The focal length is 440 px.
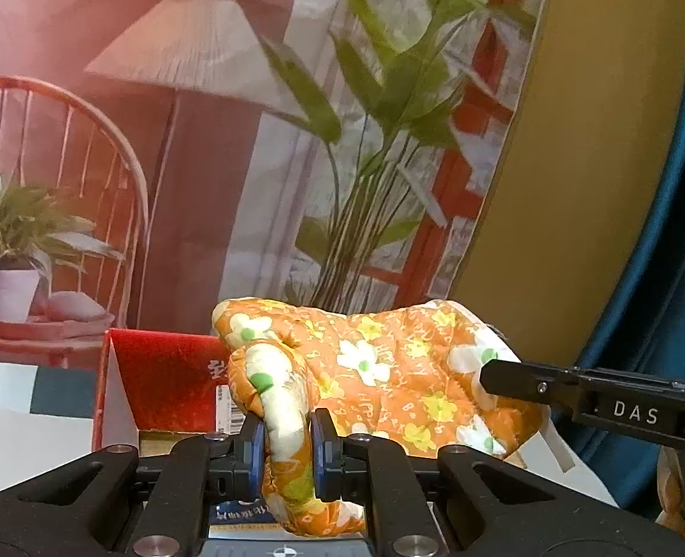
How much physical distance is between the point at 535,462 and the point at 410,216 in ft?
1.28

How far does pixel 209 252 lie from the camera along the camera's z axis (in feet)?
1.82

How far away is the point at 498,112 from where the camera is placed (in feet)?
1.98

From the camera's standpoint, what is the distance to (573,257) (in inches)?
25.93

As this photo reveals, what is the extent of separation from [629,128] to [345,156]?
47.5 cm

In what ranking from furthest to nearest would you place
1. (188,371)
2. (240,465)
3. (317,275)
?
1. (317,275)
2. (188,371)
3. (240,465)

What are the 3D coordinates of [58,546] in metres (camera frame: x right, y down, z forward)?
(-0.041, 0.040, 0.046)

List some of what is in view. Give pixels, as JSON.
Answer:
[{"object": "orange floral mitt", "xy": [389, 381]}]

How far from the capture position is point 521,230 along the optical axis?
67.4 cm

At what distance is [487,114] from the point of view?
1.965ft

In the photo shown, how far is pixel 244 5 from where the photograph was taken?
16.74 inches

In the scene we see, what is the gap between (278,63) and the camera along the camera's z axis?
0.47 meters

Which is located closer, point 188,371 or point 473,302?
point 188,371

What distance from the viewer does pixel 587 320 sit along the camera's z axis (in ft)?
2.21

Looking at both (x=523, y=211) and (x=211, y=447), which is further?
(x=523, y=211)

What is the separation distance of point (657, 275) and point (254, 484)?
739 mm

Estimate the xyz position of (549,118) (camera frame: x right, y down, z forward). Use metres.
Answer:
(0.333, -0.254, 0.606)

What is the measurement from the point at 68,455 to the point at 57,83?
1.308 feet
